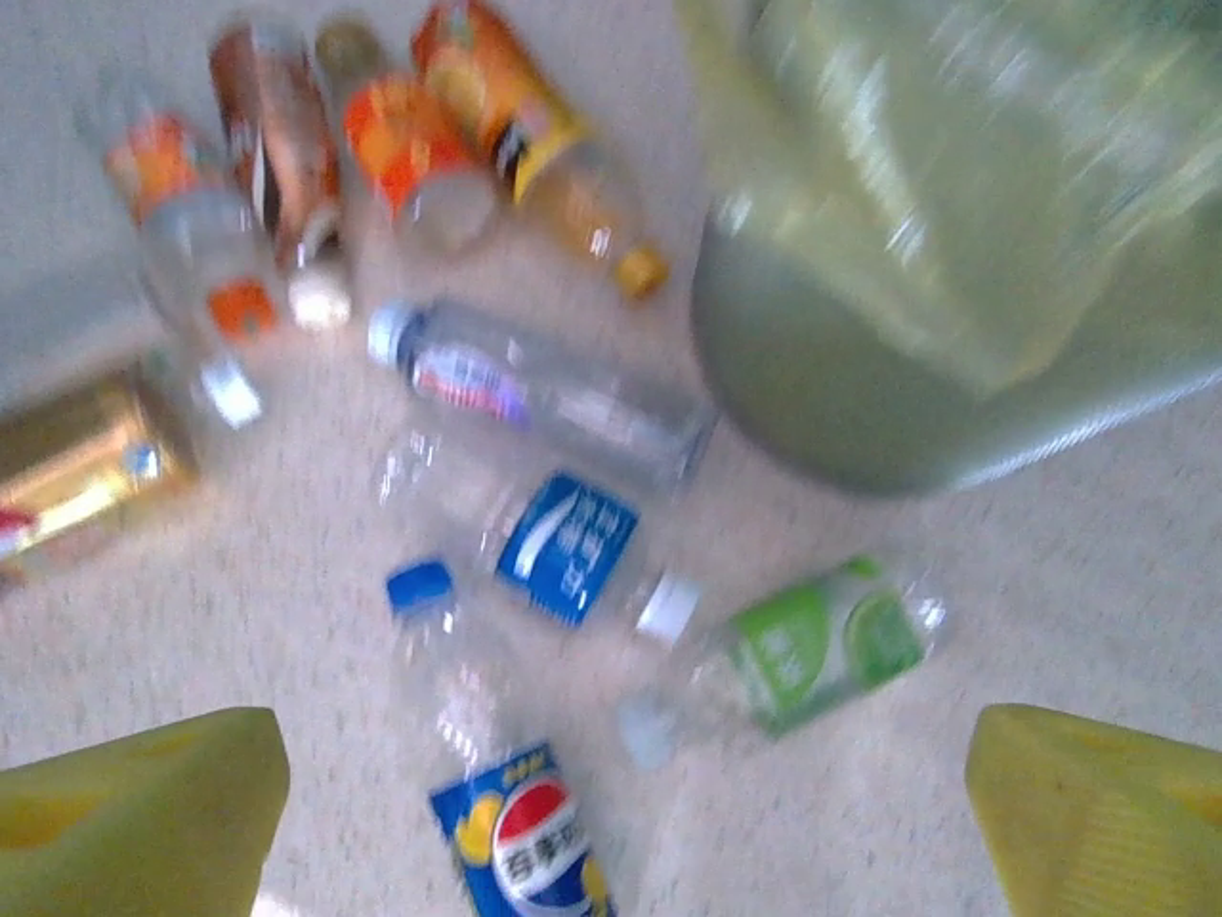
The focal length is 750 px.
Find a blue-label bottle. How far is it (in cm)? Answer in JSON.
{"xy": [569, 545], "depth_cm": 32.8}
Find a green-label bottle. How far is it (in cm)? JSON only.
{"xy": [812, 650], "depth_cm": 32.7}
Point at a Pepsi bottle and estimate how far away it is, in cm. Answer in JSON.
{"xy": [526, 841], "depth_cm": 29.5}
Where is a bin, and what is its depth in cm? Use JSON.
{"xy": [955, 228], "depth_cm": 16.2}
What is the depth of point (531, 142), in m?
0.399
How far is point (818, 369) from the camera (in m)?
0.289
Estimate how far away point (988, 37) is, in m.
0.137
